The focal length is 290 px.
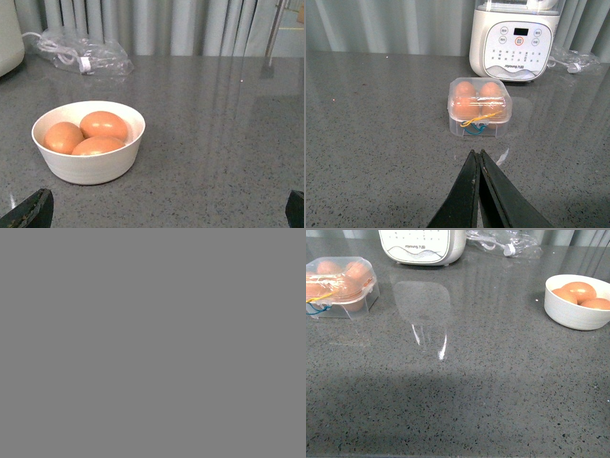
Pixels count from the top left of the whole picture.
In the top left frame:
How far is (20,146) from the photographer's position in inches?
13.81

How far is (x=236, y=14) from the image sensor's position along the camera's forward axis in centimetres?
70.0

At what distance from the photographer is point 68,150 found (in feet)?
0.949

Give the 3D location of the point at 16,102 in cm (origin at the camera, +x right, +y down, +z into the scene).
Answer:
(-22.2, -1.9, 46.4)

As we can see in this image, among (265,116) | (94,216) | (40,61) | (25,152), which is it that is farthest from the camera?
(40,61)

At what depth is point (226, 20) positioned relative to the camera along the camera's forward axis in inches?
28.10

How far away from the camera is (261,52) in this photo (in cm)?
77.0

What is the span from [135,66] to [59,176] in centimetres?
39.8

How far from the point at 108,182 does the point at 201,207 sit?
0.097m

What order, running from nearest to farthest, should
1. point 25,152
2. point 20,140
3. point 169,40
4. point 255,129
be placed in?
point 25,152 → point 20,140 → point 255,129 → point 169,40

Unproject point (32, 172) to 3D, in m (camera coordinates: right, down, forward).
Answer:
(-0.130, 0.064, 0.304)

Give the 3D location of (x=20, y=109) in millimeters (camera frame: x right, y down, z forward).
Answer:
(-205, -7, 443)

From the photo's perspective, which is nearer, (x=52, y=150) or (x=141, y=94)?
(x=52, y=150)

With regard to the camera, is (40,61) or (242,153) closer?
(242,153)

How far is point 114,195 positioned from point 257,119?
0.844 feet

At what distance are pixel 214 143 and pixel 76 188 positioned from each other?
0.593 feet

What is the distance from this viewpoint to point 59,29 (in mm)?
686

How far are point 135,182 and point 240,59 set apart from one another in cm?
51.5

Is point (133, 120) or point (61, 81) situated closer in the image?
point (133, 120)

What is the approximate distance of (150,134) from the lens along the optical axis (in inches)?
15.12

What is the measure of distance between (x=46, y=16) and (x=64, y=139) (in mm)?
520

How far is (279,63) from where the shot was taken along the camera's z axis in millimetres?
680

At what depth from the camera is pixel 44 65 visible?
2.088 ft
